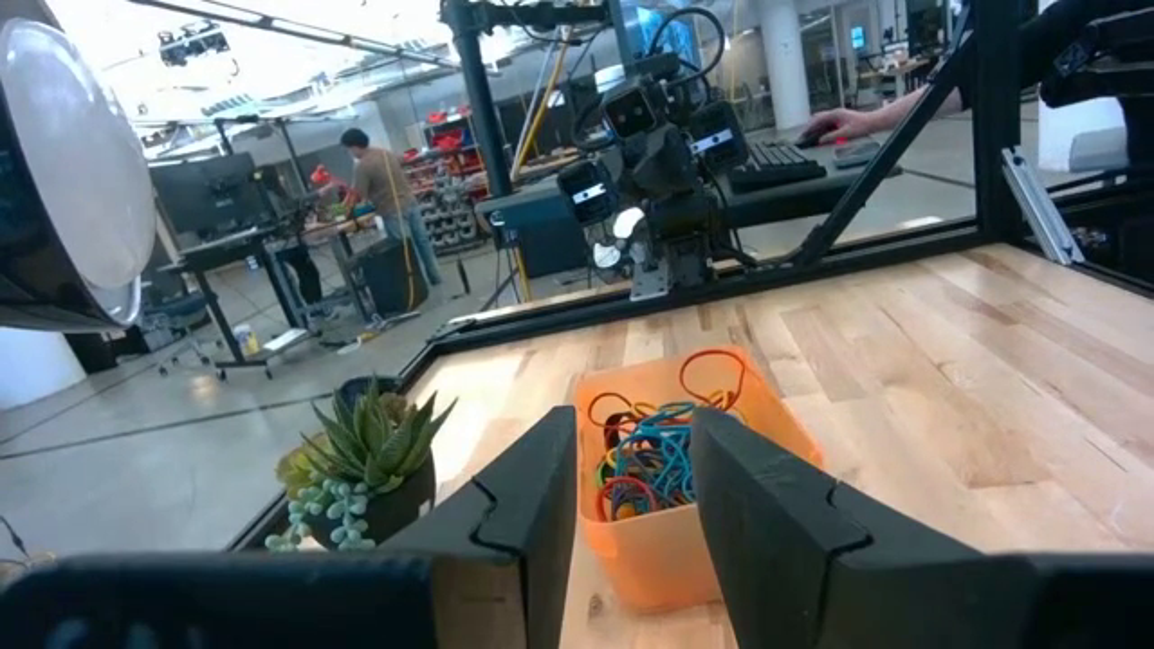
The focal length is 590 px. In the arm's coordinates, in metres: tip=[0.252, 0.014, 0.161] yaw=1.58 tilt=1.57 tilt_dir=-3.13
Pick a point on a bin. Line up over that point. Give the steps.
Bin: at (657, 557)
Spot straight below the gripper: below the image
Error right in the image ≈ -0.008 m
Error up in the image ≈ 0.103 m
Image right, in the arm's axes = (cos(yaw), sin(yaw)) = (cos(1.58), sin(1.58)) = (-0.009, 1.000)
Image up, in the arm's axes = (-sin(yaw), cos(yaw)) = (-1.000, -0.009)
Move = error right · image right + error up · image up = -0.008 · (-0.009, 1.000) + 0.103 · (-1.000, -0.009) = (-0.103, -0.009) m
New position = tip + move = (0.252, 0.014) + (-0.103, -0.009) = (0.149, 0.005) m
Distance to move = √((-0.103)² + (-0.009)²) = 0.103 m
Already lined up (within 0.02 m)? 0.103 ≥ 0.02, so no
